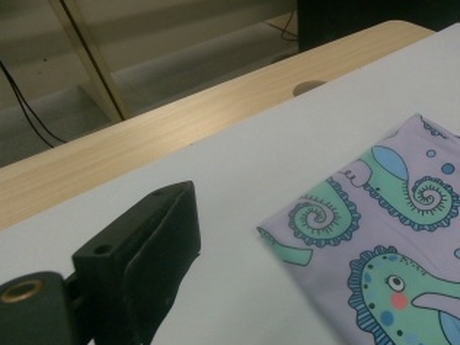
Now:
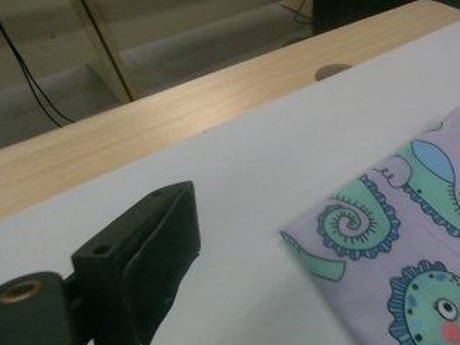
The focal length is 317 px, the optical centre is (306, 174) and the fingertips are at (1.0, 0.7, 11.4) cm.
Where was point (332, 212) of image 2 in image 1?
[302, 209]
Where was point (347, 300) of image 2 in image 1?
[313, 280]
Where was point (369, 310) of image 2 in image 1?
[331, 287]
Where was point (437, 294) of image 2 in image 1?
[389, 272]
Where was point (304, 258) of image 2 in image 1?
[278, 248]
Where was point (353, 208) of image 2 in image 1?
[319, 205]
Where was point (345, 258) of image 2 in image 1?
[312, 246]
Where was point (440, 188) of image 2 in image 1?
[395, 185]
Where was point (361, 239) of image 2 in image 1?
[326, 230]
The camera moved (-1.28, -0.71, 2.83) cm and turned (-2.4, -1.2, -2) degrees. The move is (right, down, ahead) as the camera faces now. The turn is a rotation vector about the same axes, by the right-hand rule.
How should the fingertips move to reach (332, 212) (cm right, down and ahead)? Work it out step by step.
In image 1: (302, 209)
Lens distortion: small
Without the rotation = (302, 209) rotated by (2.4, 1.2, 2) degrees = (308, 196)
Disparity in x = 308 - 332 = -24 px
Pixels from centre = 308 - 306 = 2 px
Depth = (focal length * move right - pixels from centre * move ahead) / disparity = (317 * (-1.28) - 2 * 2.83) / (-24) = (-405.76 - 5.66) / (-24) = -411.42 / (-24) = 17.1 cm
Right of the camera = (x - centre x) * depth / focal length = (332 - 306) * 17.1 / 317 = 1.4 cm
Down from the camera = (y - centre y) * depth / focal length = (212 - 174) * 17.1 / 317 = 2.0 cm
From the fingertips = (right, down, depth) - fingertips = (1.4, 2.0, 17.1) - (1.0, 0.7, 11.4) = (0.4, 1.3, 5.7) cm
Is that point where the fingertips would close? no
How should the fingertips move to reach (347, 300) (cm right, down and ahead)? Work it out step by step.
In image 1: (313, 280)
Lens distortion: small
Without the rotation = (313, 280) rotated by (2.4, 1.2, 2) degrees = (316, 266)
Disparity in y = 266 - 300 = -34 px
Pixels from centre = 266 - 174 = 92 px
Depth = (focal length * move down - pixels from centre * move ahead) / disparity = (317 * (-0.71) - 92 * 2.83) / (-34) = (-225.07 - 260.36) / (-34) = -485.43 / (-34) = 14.3 cm
Right of the camera = (x - centre x) * depth / focal length = (347 - 306) * 14.3 / 317 = 1.8 cm
Down from the camera = (y - centre y) * depth / focal length = (300 - 174) * 14.3 / 317 = 5.7 cm
From the fingertips = (right, down, depth) - fingertips = (1.8, 5.7, 14.3) - (1.0, 0.7, 11.4) = (0.8, 5.0, 2.9) cm
Is that point where the fingertips would close? no
